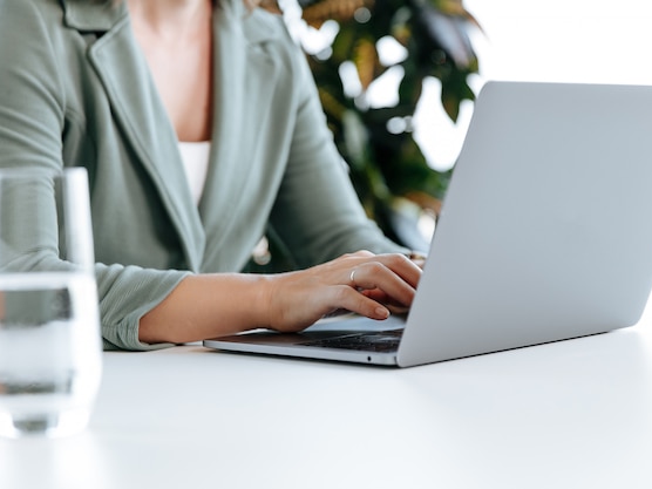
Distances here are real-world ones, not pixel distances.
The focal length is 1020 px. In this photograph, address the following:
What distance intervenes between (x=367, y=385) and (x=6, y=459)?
315 mm

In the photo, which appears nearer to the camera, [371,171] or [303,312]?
[303,312]

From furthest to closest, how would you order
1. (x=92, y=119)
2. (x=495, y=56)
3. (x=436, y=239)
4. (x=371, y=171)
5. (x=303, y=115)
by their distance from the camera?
(x=495, y=56), (x=371, y=171), (x=303, y=115), (x=92, y=119), (x=436, y=239)

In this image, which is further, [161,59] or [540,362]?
[161,59]

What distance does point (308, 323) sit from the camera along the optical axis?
1.07 m

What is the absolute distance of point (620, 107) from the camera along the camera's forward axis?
932 millimetres

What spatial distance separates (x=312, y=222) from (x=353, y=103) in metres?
0.96

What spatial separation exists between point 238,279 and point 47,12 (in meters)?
0.57

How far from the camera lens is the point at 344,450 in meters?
0.60

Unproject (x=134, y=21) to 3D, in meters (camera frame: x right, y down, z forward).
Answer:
(-0.31, -0.36, 1.68)

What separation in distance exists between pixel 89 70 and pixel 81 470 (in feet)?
3.28

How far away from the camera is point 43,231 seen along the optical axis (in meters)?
0.56

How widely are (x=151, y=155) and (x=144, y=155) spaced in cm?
1

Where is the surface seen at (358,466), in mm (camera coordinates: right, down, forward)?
(18, 123, 568)

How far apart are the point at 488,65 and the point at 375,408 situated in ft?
8.57

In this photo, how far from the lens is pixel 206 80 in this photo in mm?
1724

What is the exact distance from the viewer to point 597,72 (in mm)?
3101

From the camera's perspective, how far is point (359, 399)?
2.50 feet

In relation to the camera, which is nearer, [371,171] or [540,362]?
[540,362]

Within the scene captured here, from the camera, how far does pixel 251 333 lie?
1.12 m

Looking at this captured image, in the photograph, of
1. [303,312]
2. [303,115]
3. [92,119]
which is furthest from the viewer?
[303,115]

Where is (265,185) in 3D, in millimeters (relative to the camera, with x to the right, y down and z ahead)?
(-102, -99, 1731)

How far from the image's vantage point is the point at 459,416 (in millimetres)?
696
